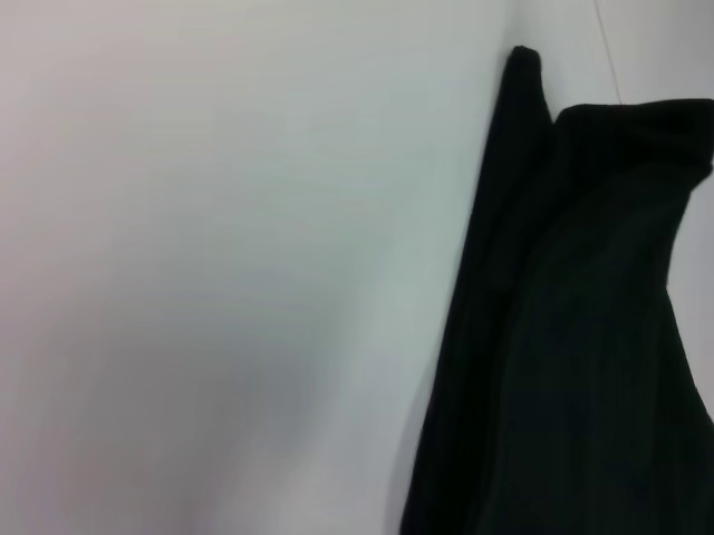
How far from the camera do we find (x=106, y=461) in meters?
0.121

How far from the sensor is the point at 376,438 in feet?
0.630

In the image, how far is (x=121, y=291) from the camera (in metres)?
0.124

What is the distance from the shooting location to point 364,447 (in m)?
0.186

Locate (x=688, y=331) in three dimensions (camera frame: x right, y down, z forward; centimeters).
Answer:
(32.2, 5.7, 65.1)

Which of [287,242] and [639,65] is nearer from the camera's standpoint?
[287,242]

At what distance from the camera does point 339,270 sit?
17.9 cm

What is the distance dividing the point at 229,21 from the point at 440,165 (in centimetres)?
10.1

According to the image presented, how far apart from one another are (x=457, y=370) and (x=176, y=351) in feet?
0.402

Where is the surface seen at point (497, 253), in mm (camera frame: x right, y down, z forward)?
(55, -7, 254)

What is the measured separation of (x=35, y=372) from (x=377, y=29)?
0.138 m

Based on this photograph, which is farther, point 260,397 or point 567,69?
point 567,69

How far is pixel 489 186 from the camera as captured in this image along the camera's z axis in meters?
0.255

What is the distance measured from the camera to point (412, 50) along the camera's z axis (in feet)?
0.711

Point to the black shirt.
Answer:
(580, 336)

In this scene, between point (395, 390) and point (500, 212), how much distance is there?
9.4 centimetres

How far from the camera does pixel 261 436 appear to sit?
153 mm

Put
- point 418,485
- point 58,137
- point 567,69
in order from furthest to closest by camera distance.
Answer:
point 567,69, point 418,485, point 58,137
